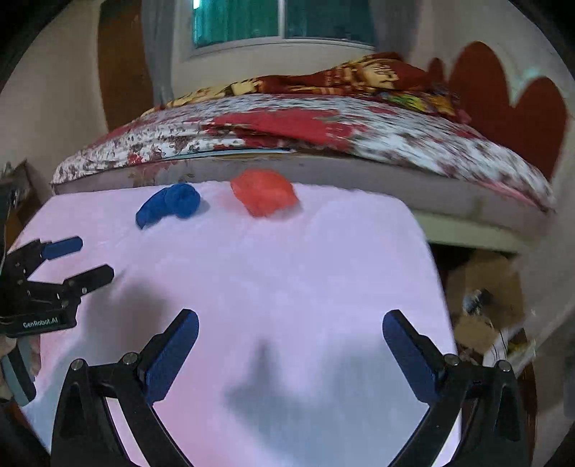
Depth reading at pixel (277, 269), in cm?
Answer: 23.8
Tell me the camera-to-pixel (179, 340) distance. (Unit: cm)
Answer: 8.6
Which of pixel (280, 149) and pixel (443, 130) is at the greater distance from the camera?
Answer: pixel (443, 130)
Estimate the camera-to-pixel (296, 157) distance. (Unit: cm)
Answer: 40.1
